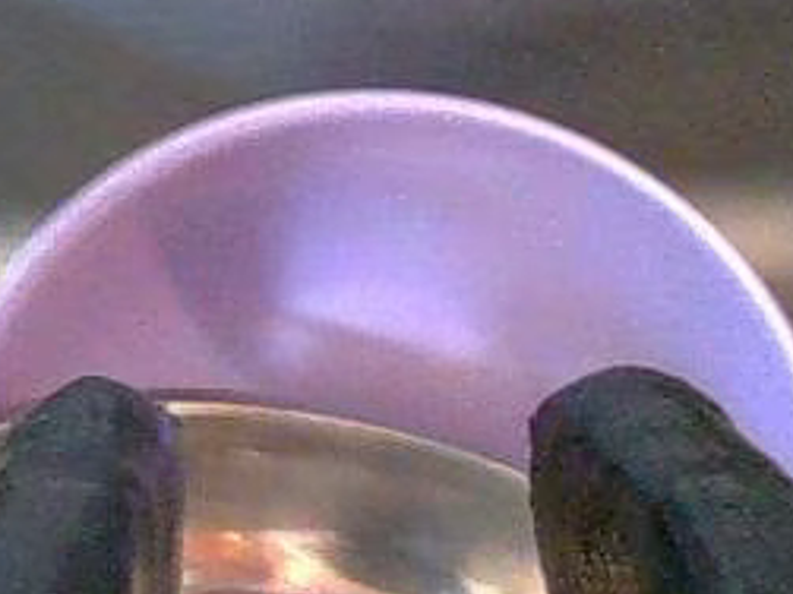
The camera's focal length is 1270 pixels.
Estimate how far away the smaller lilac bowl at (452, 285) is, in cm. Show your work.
Real size ≈ 12.5 cm
Opposite edges: (31, 241), (788, 321)
Apparent size = √((788 − 31)² + (321 − 241)²) = 761 px
Distance from the camera = focal length × real size / apparent size = 1270 × 12.5 / 761 = 20.9 cm
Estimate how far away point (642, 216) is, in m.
0.215
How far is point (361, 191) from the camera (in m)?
0.217
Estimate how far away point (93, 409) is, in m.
0.089
